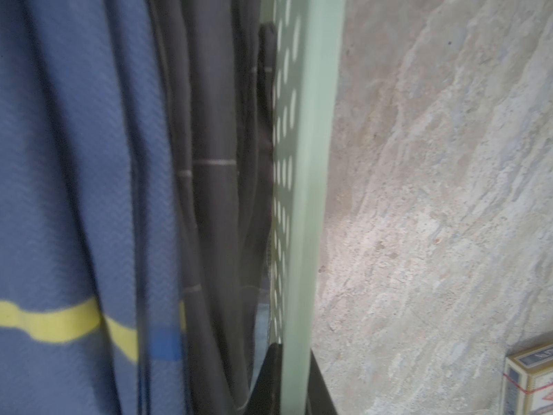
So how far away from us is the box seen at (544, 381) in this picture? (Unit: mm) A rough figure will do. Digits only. 182
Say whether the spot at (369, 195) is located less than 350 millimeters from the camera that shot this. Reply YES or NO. YES
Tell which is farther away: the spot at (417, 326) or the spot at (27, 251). spot at (417, 326)
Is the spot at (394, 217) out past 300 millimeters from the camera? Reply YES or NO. NO
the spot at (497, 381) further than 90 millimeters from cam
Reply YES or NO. YES
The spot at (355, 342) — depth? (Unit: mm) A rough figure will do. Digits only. 171
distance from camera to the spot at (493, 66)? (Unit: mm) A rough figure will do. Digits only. 139
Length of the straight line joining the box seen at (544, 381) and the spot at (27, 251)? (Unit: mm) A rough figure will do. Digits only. 344
